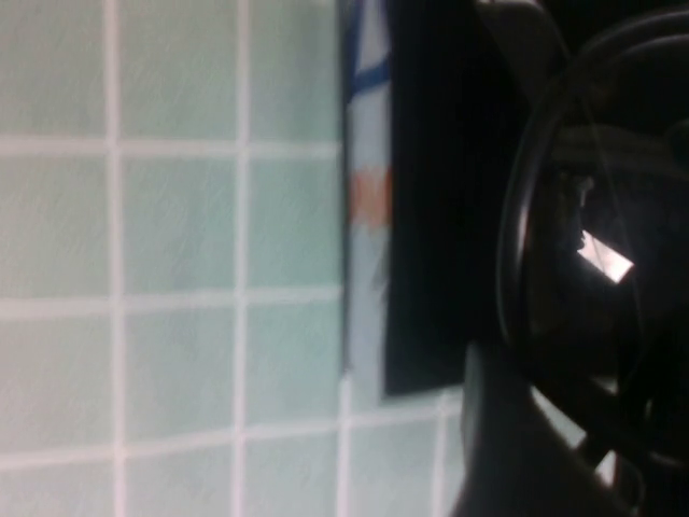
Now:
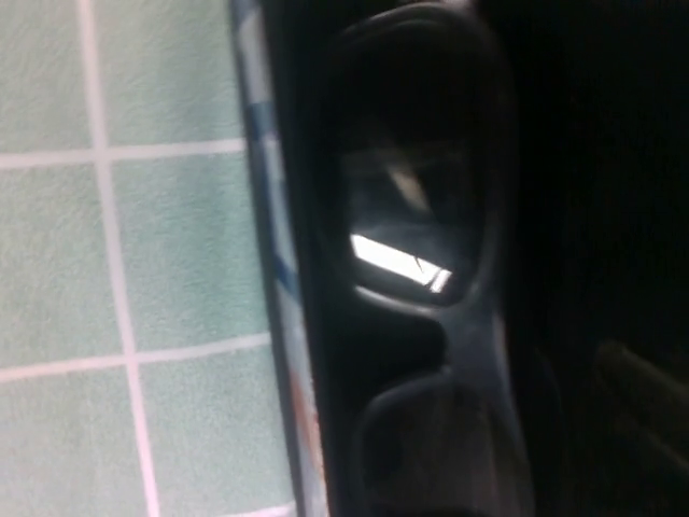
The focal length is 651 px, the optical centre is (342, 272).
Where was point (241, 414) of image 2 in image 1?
[302, 221]
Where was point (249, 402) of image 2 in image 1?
[308, 212]
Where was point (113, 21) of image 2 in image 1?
out of view
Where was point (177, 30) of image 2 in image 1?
out of view
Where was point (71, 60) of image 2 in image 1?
out of view
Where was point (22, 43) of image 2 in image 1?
out of view
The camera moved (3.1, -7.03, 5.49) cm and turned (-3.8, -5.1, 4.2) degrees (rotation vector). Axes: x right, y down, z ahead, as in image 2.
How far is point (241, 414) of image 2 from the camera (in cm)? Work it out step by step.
In image 1: (302, 221)
Lens distortion: small
Corrected for the turn = (302, 221) rotated by (3.8, 5.1, -4.2) degrees = (355, 178)
Parallax in y = 178 - 414 = -236 px
Pixels from centre = 178 - 272 = -94 px
Depth = (focal length * move down - pixels from centre * move ahead) / parallax = (651 * (-7.03) - (-94) * 5.49) / (-236) = (-4576.53 - (-516.06)) / (-236) = -4060.47 / (-236) = 17.2 cm
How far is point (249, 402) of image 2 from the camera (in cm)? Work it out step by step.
In image 1: (308, 212)
Lens distortion: small
Corrected for the turn = (308, 212) rotated by (3.8, 5.1, -4.2) degrees = (360, 169)
Parallax in y = 169 - 402 = -233 px
Pixels from centre = 169 - 272 = -103 px
Depth = (focal length * move down - pixels from centre * move ahead) / parallax = (651 * (-7.03) - (-103) * 5.49) / (-233) = (-4576.53 - (-565.47)) / (-233) = -4011.06 / (-233) = 17.2 cm
